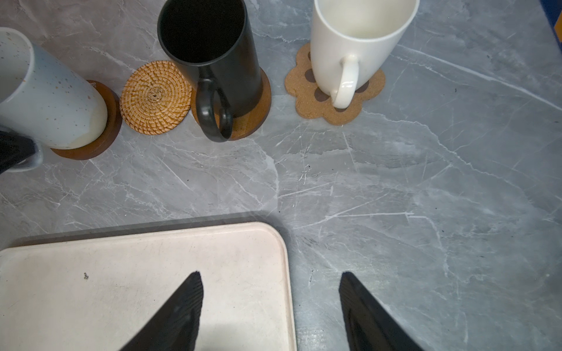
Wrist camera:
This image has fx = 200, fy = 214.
Query: What left-right and up-down translation of the end effector aligns it with the cream-white cup @ <344, 17>, leaving depth alone in metres? Positive means right and down.
Result: (0.069, -0.130)
Query: Give me the side offset to the plain brown coaster @ <313, 104>, measured from the fingertips. Use metres. Use signs: + is right.
Result: 0.047
Query: How far must the fingertips go to be at the rattan coaster @ <155, 104> in metres?
Result: 0.285
